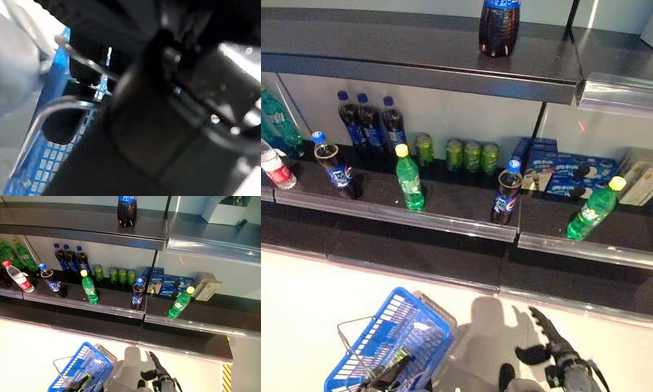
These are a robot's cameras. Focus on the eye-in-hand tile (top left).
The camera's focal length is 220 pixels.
Can you tell how far pixel (48, 26) is from the camera? Measure in cm.
54.4 cm

Can you tell how far pixel (7, 165) is from the camera? Measure in cm.
50.9 cm

Can you tell how far pixel (23, 117) is from the camera? Measure in cm.
51.9 cm

Can you tell how far pixel (259, 181) is from the camera? Measure in cm.
62.6 cm

Can you tell how far pixel (12, 155) is from the camera? Measure in cm.
51.2 cm

If I drew a straight line from pixel (12, 155) to pixel (7, 165), how long would it be? Measure in cm.
2.4 cm

